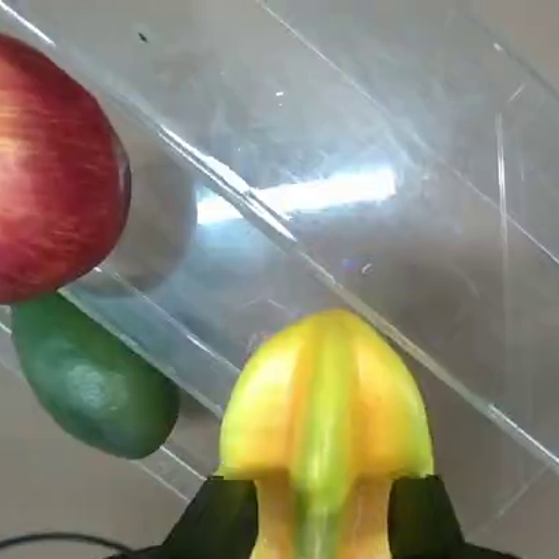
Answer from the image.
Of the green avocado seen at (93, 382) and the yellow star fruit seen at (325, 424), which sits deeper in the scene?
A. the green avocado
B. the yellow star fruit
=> A. the green avocado
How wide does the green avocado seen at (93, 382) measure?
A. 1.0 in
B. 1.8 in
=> B. 1.8 in
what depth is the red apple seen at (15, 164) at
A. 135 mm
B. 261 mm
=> A. 135 mm
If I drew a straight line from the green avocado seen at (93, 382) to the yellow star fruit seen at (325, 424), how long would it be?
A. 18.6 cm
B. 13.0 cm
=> B. 13.0 cm
